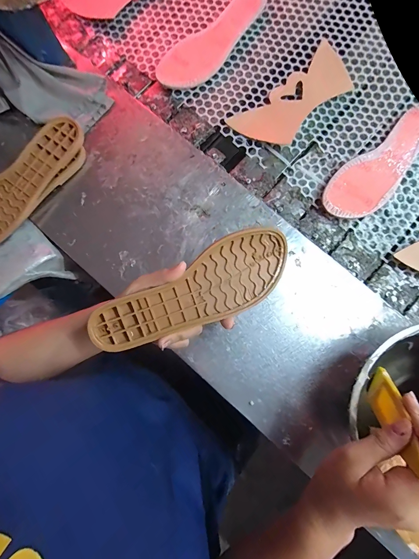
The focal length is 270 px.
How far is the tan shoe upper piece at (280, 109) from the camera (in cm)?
42.5
